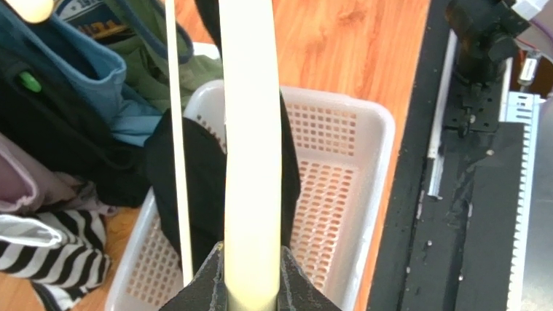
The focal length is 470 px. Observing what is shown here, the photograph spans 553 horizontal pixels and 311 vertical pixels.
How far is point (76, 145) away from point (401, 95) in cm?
45.0

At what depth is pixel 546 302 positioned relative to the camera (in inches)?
21.12

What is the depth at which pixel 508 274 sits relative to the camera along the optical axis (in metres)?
0.557

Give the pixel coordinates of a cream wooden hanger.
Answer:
[248,151]

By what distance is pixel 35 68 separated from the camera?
1.265 ft

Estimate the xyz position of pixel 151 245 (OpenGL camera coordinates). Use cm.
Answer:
(-15.4, -11.0, -56.5)

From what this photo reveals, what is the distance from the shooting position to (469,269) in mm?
566

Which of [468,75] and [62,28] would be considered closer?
[62,28]

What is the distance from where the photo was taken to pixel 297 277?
116 mm

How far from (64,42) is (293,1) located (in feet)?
1.483

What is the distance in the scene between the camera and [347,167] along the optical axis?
65.4 cm

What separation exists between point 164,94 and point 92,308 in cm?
31.7

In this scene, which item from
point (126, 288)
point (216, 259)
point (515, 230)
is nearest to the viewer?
point (216, 259)

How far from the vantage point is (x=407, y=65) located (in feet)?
2.387

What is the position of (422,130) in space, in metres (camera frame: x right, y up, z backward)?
(0.203, 0.033, -0.676)

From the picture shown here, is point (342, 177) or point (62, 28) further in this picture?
point (342, 177)

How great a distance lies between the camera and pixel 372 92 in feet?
2.343

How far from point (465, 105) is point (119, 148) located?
469 mm
